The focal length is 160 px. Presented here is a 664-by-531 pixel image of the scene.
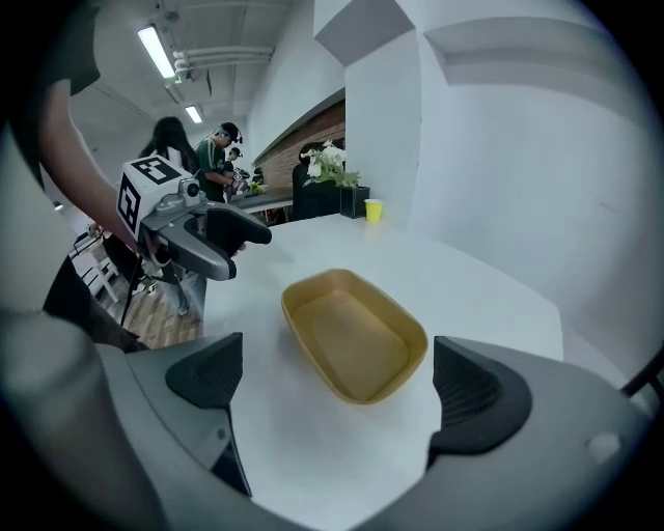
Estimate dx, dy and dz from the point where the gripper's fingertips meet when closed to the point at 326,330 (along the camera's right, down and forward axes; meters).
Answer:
(-0.003, 0.036, 0.091)

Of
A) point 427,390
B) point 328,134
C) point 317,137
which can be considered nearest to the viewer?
point 427,390

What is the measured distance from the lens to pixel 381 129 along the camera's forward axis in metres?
0.462

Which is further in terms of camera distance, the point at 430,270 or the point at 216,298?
the point at 430,270

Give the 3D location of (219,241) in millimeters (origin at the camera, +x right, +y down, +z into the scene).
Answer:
(-170, -32, 202)

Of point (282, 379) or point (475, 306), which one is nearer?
point (282, 379)

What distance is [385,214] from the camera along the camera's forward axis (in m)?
0.583

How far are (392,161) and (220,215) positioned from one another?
55.0cm

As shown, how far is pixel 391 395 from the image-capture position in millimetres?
129

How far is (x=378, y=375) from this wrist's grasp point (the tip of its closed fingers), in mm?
96

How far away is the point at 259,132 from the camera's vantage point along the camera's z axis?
7.347ft

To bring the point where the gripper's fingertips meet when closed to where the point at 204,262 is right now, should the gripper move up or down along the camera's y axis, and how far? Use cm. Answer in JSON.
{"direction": "up", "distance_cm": 5.3}

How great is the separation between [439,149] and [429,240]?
0.337 metres

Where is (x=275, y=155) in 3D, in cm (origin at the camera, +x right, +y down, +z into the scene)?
(-96.7, -178.7, 222.0)

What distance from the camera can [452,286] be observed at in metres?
0.266

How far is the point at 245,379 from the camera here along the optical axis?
14.1 cm

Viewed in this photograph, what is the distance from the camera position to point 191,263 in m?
0.122

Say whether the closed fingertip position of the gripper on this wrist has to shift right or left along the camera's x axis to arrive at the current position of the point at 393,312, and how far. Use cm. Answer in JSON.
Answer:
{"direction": "right", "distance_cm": 8.0}

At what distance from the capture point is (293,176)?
1055 mm

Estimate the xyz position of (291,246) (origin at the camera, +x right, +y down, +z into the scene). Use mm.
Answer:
(-116, -45, 417)

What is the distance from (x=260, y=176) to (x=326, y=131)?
138.29 inches

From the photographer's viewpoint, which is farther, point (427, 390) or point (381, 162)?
point (381, 162)

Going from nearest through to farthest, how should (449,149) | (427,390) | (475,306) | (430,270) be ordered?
(427,390) → (475,306) → (430,270) → (449,149)

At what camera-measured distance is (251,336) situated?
19.0cm

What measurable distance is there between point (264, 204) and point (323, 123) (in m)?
0.806

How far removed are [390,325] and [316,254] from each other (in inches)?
9.47

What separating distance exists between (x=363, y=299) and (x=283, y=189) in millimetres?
2082
